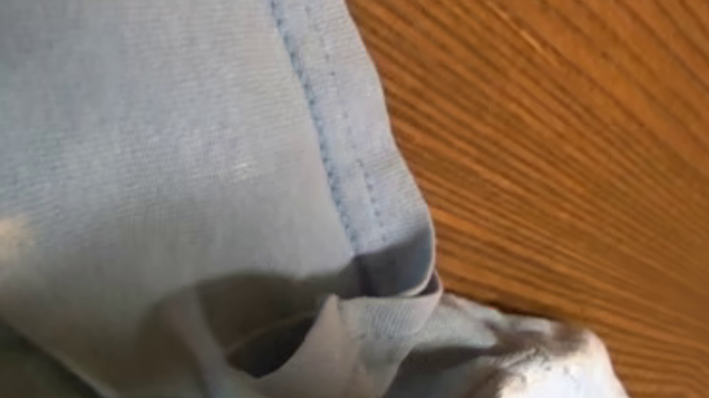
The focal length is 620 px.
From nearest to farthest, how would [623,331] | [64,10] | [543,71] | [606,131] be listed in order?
1. [64,10]
2. [543,71]
3. [606,131]
4. [623,331]

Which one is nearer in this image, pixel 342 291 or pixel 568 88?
pixel 342 291

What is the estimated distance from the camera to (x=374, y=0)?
0.382 ft

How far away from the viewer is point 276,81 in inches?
4.06

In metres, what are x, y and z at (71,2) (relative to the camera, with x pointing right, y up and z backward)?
(-0.037, 0.025, -0.083)

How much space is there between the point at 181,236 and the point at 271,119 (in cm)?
2.4

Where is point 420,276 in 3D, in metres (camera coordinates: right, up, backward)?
(0.013, -0.015, -0.121)

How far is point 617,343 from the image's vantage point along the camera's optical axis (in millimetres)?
209

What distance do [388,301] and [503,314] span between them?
51mm

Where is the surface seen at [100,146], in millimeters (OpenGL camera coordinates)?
(-36, 7, -88)

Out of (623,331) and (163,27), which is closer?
(163,27)

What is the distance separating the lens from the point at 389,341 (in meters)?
0.12

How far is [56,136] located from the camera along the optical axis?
0.277ft

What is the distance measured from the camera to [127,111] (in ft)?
0.29

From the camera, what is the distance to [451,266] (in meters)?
0.15

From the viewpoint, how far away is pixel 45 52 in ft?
0.27

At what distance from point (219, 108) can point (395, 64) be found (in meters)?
0.04

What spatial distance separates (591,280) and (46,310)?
154mm

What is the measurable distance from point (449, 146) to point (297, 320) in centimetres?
5.3

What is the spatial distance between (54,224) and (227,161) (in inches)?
1.06

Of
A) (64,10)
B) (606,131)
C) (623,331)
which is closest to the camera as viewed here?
(64,10)

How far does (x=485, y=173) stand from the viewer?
14.7 centimetres
